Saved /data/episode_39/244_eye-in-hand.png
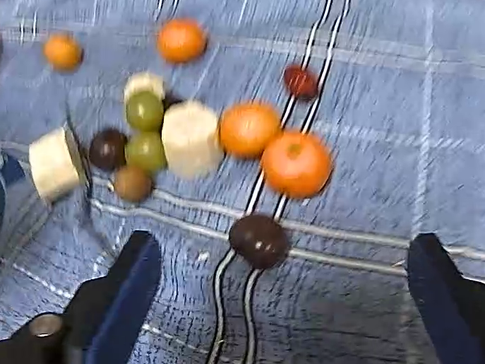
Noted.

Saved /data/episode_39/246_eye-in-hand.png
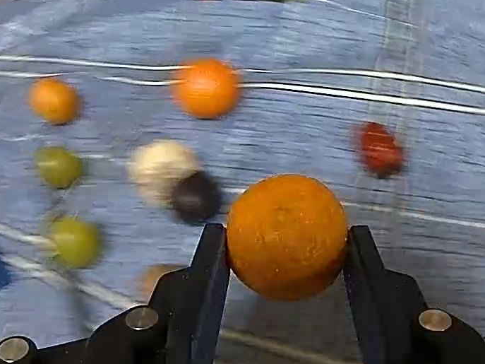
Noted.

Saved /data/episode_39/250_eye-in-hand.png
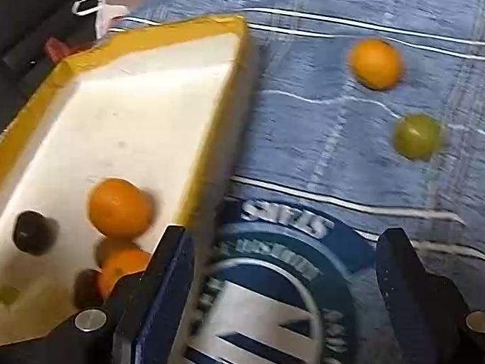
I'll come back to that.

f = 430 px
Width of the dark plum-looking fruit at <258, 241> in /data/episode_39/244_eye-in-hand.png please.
2.9 centimetres wide.
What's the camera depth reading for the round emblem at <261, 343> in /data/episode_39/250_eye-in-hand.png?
17.6 centimetres, roughly.
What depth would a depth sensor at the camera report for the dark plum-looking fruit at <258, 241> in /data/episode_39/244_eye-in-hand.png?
19.7 centimetres from the camera.
